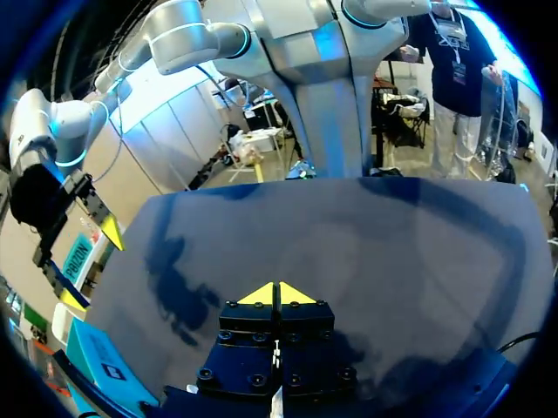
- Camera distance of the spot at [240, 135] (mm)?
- It's 2365 mm away.
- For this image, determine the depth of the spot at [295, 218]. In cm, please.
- It's 40.2 cm away.
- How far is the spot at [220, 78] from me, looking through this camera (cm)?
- Its depth is about 219.1 cm.
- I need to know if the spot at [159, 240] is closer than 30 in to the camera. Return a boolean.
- true
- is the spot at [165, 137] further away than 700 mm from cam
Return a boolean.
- true
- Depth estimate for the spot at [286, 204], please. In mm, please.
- Close to 439 mm.
